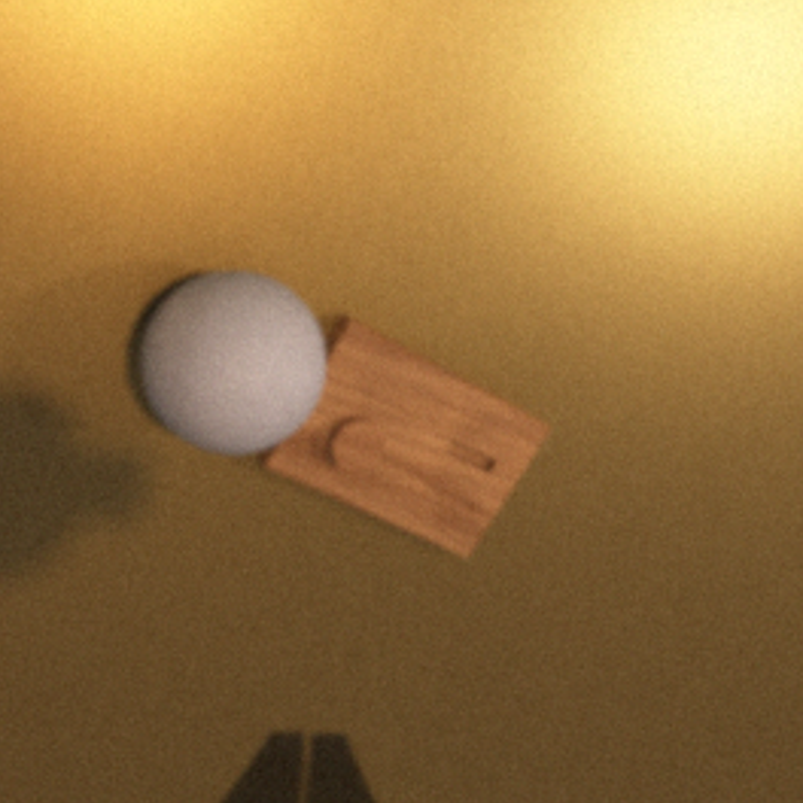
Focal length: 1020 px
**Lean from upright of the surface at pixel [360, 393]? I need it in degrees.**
Around 90 degrees

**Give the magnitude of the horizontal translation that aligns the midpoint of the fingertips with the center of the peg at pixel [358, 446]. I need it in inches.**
Around 4in

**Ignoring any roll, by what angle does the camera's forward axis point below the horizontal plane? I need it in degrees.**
Around 62 degrees

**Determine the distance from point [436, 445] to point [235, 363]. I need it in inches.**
Around 5in

